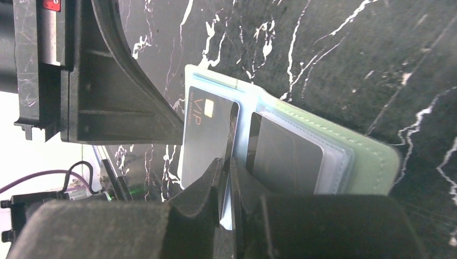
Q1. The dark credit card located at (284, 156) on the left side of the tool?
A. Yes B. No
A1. B

